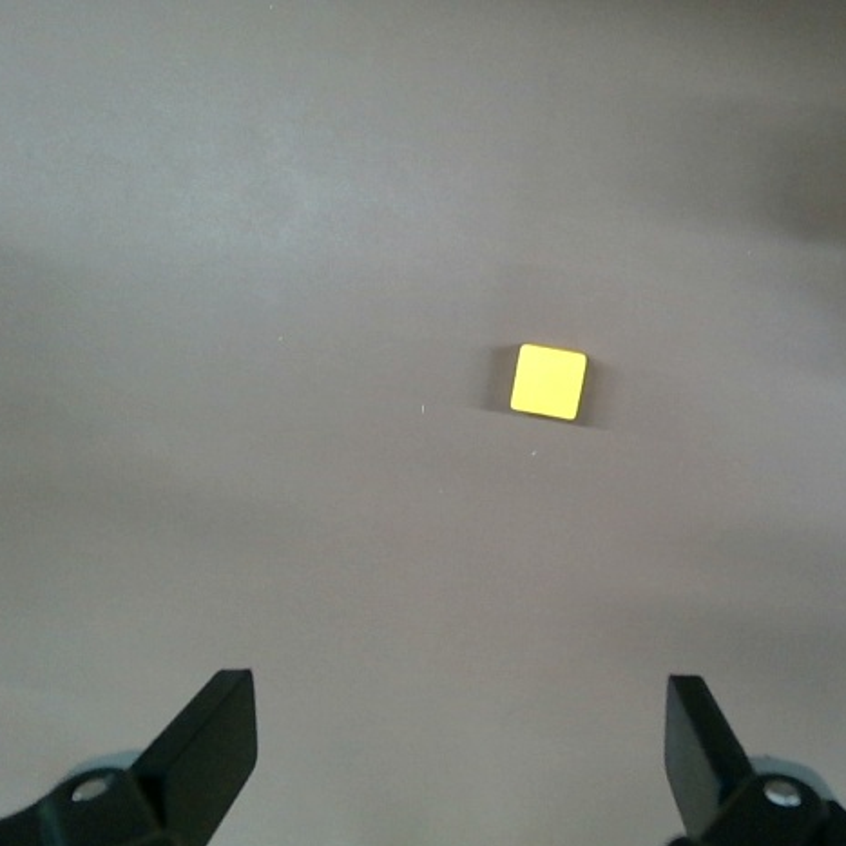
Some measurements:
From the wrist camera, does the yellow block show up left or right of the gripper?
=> right
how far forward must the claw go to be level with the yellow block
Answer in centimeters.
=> 36.7
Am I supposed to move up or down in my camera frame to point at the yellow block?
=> up
